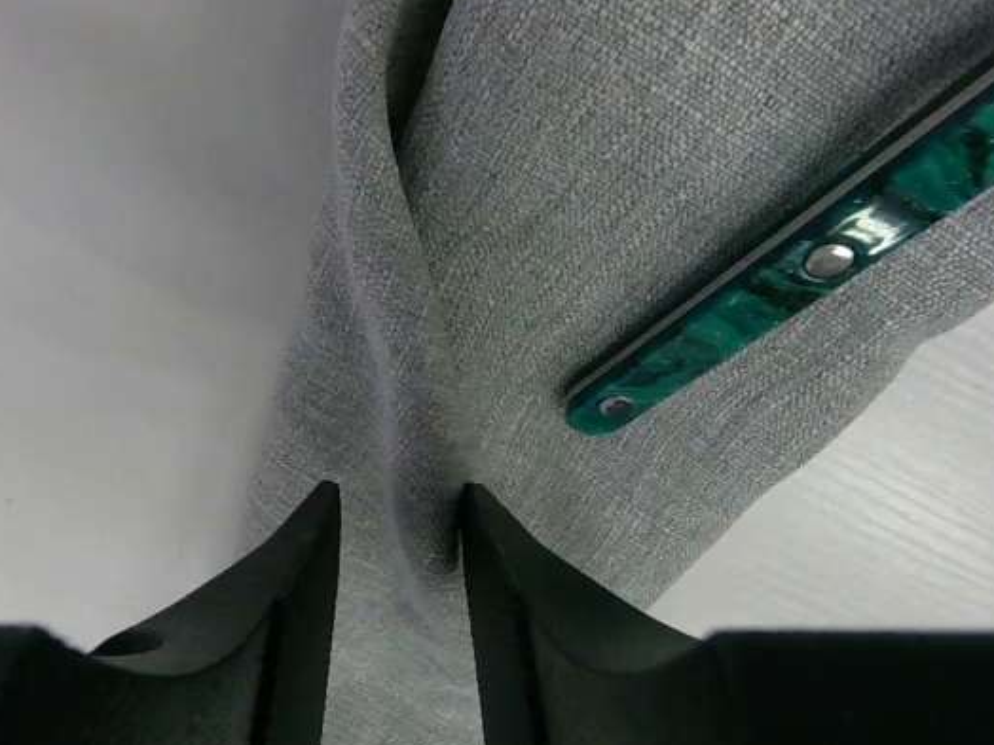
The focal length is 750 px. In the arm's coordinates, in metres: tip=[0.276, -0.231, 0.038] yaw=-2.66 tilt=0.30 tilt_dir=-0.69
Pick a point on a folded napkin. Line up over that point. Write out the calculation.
Folded napkin: pixel (566, 181)
Going straight down, the gripper lands at: (398, 502)
Gap right in the image ≈ 0.025 m
Gap up in the image ≈ 0.066 m
Image right, in the arm's axes = (cos(yaw), sin(yaw)) = (cos(-2.66), sin(-2.66)) = (-0.886, -0.463)
Image up, in the arm's axes = (-sin(yaw), cos(yaw)) = (0.463, -0.886)
Move = gap right × image right + gap up × image up = 0.025 × (-0.886, -0.463) + 0.066 × (0.463, -0.886) = (0.008, -0.070) m
New position = tip + move = (0.276, -0.231) + (0.008, -0.070) = (0.284, -0.301) m
Length of the move = √(0.008² + (-0.070)²) = 0.070 m
Lined up already (within 0.02 m)? 0.070 ≥ 0.02, so no
